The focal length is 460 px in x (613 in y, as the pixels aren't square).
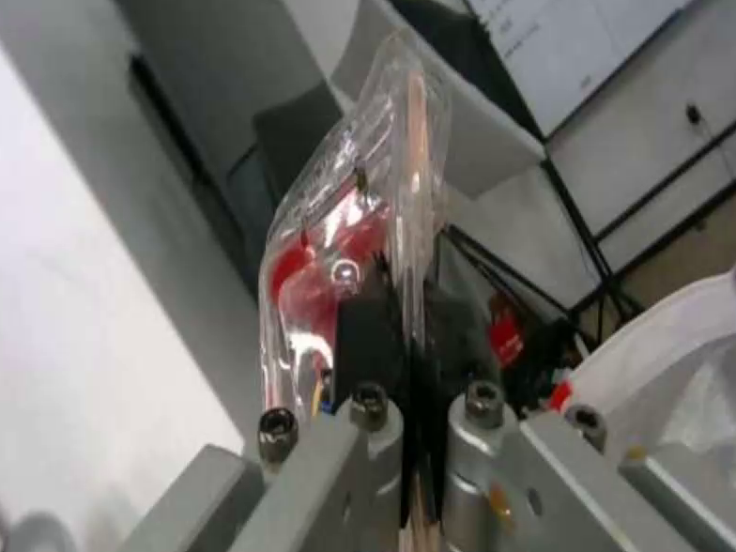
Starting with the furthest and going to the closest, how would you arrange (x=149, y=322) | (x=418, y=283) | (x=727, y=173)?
(x=727, y=173), (x=149, y=322), (x=418, y=283)

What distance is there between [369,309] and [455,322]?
22 mm

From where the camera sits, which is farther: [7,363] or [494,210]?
[494,210]

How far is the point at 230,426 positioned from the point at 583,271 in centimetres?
272.1

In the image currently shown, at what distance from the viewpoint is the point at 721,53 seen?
257.9 centimetres

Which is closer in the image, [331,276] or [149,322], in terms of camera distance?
[331,276]

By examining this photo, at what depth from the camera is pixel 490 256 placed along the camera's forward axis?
280.2cm

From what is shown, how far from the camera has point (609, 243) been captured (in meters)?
2.85

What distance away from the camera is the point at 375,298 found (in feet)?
0.40

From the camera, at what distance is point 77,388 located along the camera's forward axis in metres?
0.78

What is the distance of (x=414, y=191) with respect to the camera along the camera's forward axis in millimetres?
129

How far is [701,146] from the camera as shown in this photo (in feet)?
8.79

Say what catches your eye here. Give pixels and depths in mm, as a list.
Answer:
- tray wall [478,110]: 1501 mm

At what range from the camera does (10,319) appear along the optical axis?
75.9 cm

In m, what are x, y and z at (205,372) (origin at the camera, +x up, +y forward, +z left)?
(-0.118, 0.733, 0.265)

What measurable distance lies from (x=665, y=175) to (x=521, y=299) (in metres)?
0.98

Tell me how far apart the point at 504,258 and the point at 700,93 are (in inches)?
50.17

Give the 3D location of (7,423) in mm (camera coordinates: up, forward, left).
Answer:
(-206, 819, 667)
